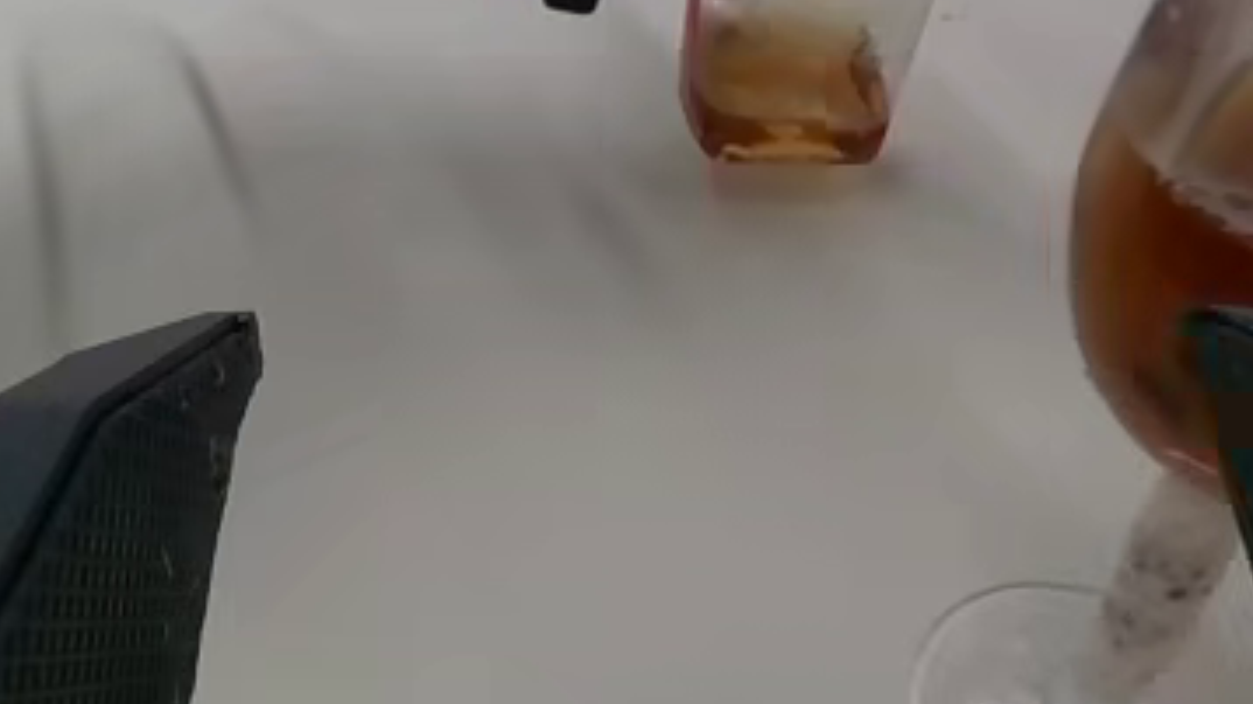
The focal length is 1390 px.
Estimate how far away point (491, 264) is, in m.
0.358
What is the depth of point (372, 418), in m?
0.314
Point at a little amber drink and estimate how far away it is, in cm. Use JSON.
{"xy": [785, 103], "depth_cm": 38.7}
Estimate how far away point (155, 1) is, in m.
0.450
